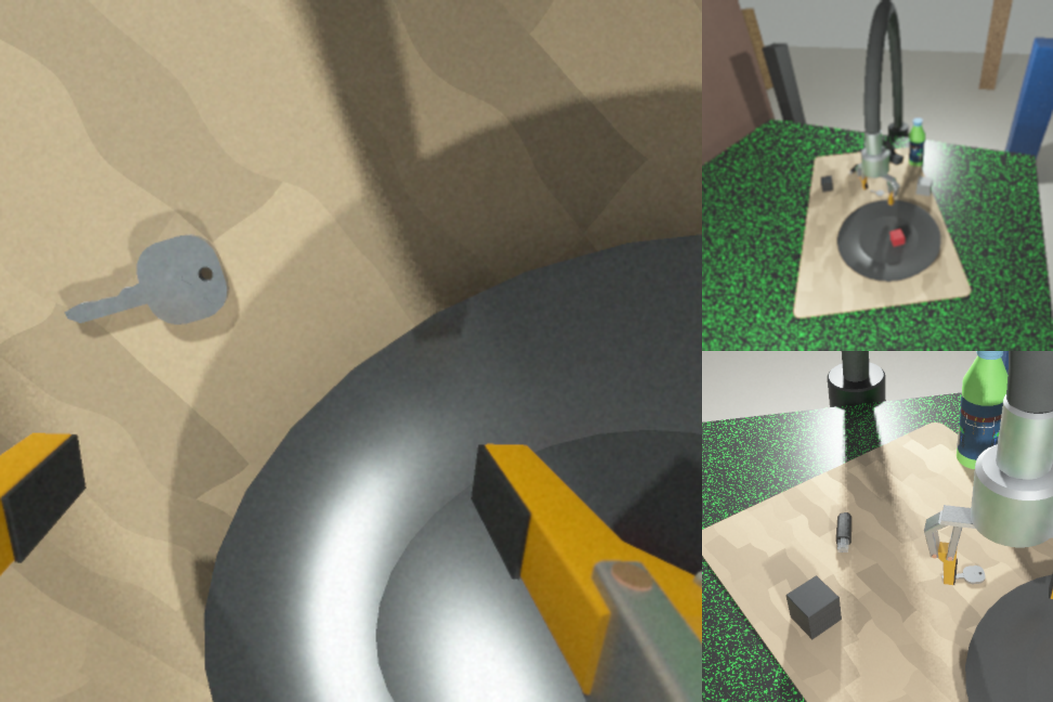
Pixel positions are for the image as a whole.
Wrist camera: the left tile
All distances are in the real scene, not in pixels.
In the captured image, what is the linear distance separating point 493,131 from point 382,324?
5.5cm

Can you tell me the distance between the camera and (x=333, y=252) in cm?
12.3

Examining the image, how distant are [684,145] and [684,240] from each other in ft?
0.094

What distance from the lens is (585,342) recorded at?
122 millimetres

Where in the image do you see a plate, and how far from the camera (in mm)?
(393,460), 130 mm

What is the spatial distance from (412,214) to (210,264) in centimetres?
5.4

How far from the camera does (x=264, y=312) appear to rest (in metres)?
0.126

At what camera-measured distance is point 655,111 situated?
119mm

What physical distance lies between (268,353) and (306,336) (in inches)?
0.48

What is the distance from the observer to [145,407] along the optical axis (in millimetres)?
132

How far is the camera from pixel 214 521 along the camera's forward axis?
14.6cm

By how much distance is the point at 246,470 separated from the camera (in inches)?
5.55

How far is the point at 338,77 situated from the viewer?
0.362ft

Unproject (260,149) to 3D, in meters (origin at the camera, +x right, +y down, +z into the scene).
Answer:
(-0.023, -0.051, 0.114)

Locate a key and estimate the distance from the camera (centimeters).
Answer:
(168, 284), 11.9 centimeters

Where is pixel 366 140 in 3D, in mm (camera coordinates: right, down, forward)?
(3, -53, 115)
